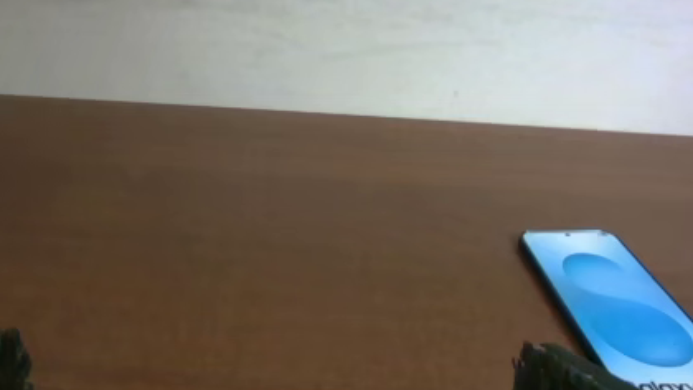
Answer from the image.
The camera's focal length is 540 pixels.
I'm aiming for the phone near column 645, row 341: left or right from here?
Right

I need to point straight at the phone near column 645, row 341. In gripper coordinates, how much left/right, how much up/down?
Right 22.0 centimeters; down 15.7 centimeters

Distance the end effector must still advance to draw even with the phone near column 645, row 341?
17.4 centimeters

